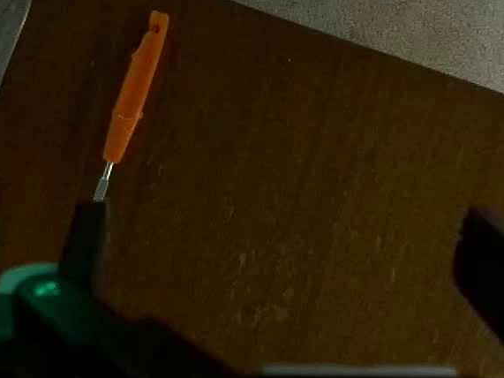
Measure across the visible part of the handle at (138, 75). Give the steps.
Actual span ≈ 10.4 cm
Edge pixels: (110, 162), (160, 12)
Span in pixels = sqrt((160 - 110)^2 + (162 - 12)^2) = 158 px
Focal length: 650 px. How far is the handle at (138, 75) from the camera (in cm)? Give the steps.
Depth = focal length * actual span / span in pixels = 650 * 10.4 / 158 = 42.8 cm
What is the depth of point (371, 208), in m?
0.479
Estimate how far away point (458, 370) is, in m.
0.507
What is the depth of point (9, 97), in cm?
41.6
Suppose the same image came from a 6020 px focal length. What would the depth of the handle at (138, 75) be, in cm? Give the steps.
Depth = focal length * actual span / span in pixels = 6020 * 10.4 / 158 = 396.3 cm
